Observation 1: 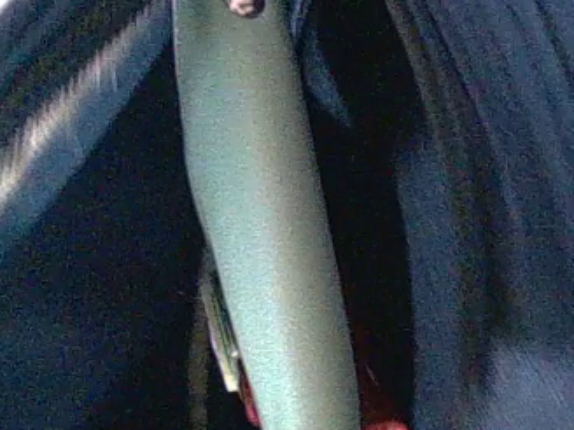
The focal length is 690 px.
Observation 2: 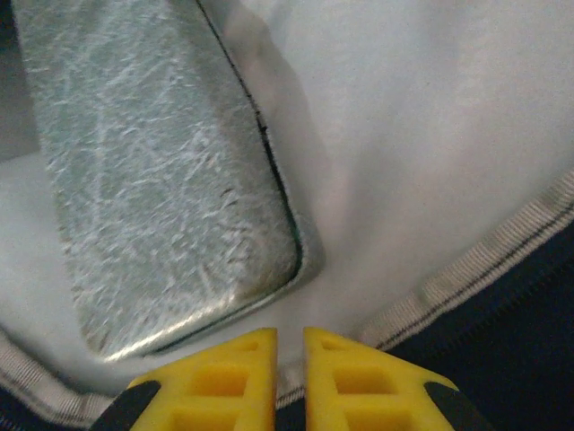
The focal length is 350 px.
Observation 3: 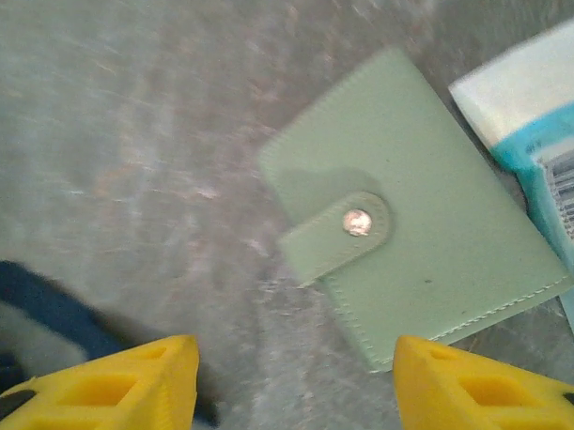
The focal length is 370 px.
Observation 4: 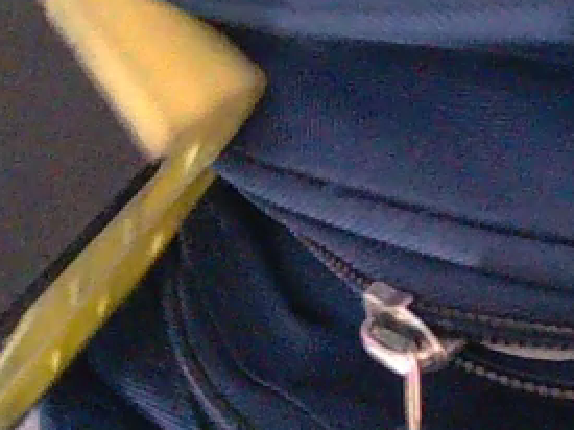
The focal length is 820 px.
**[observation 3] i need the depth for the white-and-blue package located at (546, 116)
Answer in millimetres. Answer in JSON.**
{"result_mm": 117}

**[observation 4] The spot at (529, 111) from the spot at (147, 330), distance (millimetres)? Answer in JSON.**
{"result_mm": 87}

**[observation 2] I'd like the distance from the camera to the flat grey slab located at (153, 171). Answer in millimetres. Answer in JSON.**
{"result_mm": 104}

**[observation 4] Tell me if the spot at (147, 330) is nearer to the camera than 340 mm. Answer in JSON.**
{"result": true}

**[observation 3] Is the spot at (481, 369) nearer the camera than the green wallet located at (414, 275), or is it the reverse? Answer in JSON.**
{"result": "spot at (481, 369)"}

